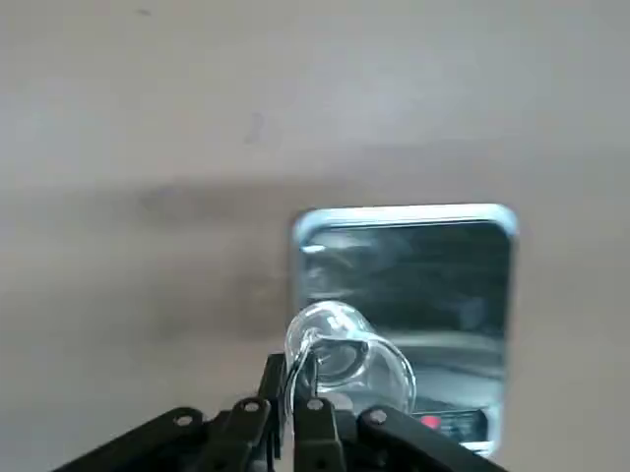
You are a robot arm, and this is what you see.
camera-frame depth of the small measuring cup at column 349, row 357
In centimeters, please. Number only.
19.9
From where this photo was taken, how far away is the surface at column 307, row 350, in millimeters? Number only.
151
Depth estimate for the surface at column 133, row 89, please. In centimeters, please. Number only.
24.7
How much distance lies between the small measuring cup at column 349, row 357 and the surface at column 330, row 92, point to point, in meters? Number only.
0.166
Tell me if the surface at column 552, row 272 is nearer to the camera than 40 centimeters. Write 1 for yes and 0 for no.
1
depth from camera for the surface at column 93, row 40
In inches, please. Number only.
9.5
